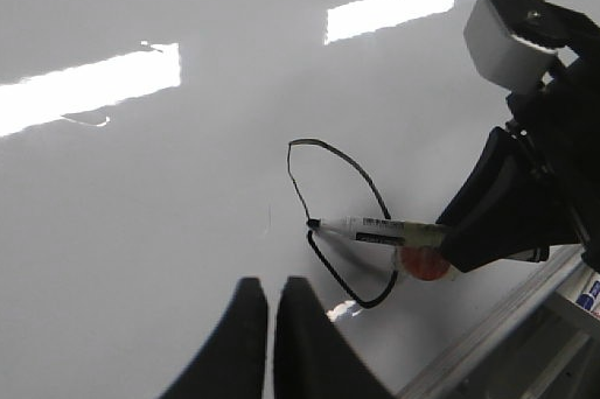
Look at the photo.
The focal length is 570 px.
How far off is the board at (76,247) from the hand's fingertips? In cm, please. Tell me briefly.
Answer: Roughly 18.9 centimetres.
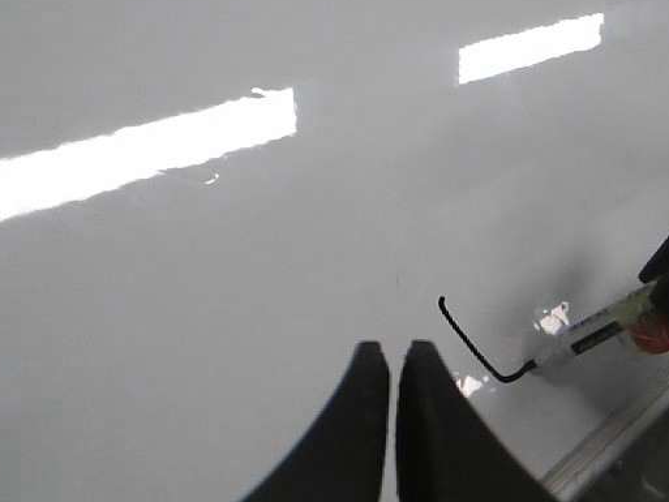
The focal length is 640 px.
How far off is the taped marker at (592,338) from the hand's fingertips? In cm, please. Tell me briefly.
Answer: Roughly 24.9 centimetres.
